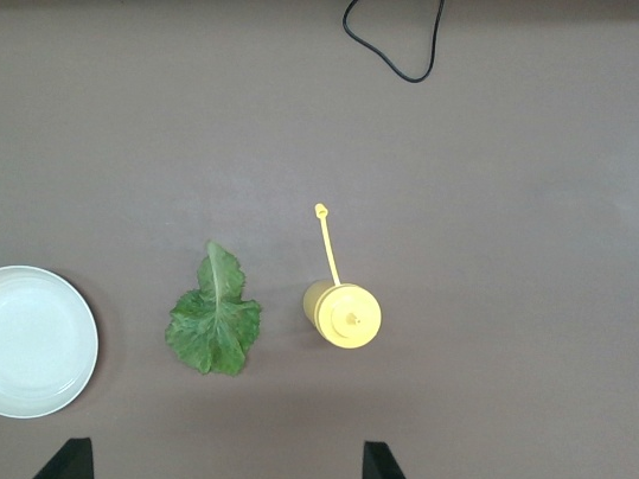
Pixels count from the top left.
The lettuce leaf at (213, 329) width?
111 millimeters
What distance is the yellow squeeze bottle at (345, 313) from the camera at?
438 millimeters
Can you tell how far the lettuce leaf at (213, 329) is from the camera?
594 millimeters
